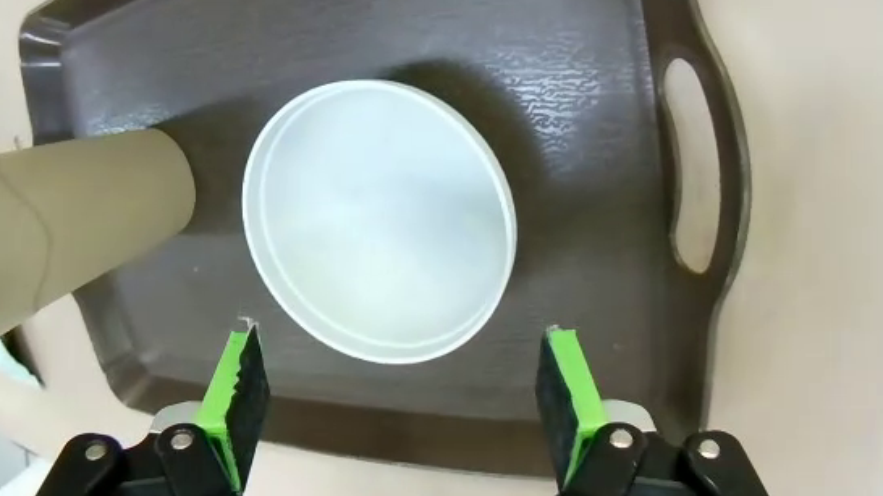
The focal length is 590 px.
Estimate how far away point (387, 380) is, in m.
0.33
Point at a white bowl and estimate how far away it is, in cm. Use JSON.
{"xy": [379, 207], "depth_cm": 26.9}
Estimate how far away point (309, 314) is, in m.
0.28
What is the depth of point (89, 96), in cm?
38.9
